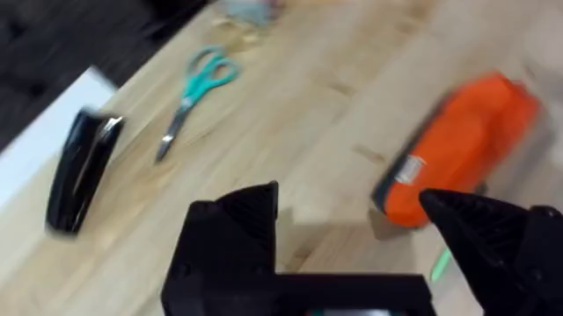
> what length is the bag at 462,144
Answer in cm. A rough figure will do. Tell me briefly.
In real life, the bag at 462,144 is about 24 cm long.
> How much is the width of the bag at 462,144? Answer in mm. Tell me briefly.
For the bag at 462,144, the width is 106 mm.
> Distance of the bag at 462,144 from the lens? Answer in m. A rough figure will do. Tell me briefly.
The bag at 462,144 sits 0.37 m from the camera.
